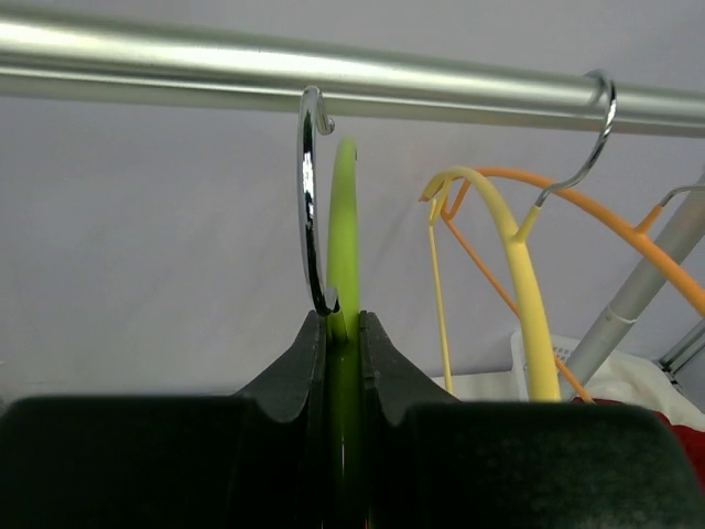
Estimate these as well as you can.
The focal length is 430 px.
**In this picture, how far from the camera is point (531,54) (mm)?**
~403 millimeters

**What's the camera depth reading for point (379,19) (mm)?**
~354 millimeters

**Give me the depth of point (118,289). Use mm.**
~475 millimeters

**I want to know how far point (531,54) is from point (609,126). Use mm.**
~291 millimeters

